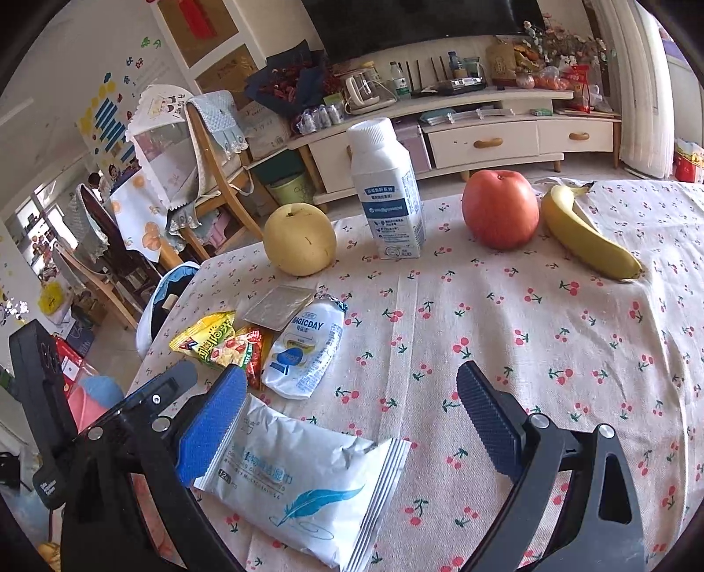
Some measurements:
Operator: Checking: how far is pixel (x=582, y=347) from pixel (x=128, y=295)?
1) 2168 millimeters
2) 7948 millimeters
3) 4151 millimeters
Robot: 1
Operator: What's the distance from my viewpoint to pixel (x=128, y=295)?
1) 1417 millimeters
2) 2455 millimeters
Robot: 1
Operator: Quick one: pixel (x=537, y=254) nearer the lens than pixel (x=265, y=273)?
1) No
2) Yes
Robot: 2
